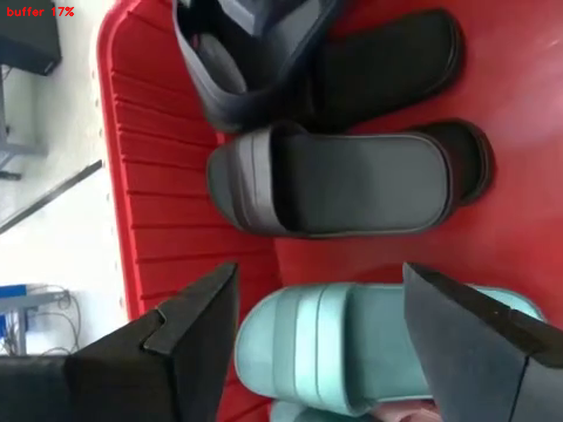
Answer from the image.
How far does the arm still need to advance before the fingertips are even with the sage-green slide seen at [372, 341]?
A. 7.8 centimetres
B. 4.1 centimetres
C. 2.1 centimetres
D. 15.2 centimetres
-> D
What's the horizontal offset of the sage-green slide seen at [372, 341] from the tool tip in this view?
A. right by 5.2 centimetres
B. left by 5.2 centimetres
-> A
